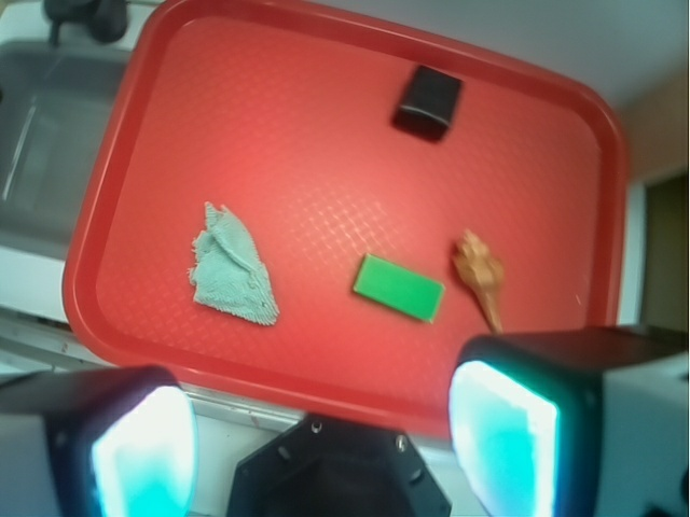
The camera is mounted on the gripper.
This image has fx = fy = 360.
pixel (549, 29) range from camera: 0.26 meters
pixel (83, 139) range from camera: 0.26 meters
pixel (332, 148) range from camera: 0.27 meters
